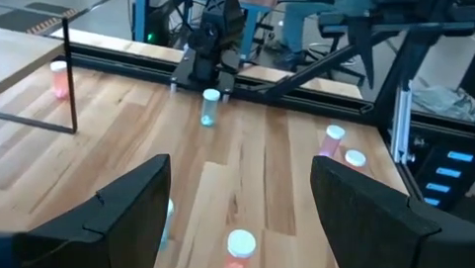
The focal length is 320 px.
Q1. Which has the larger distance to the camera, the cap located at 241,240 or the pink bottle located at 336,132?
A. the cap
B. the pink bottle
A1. B

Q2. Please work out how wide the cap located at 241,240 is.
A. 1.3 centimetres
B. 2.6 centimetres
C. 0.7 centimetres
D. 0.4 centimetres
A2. B

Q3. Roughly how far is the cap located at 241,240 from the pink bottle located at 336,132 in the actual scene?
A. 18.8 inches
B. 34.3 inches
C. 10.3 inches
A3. C

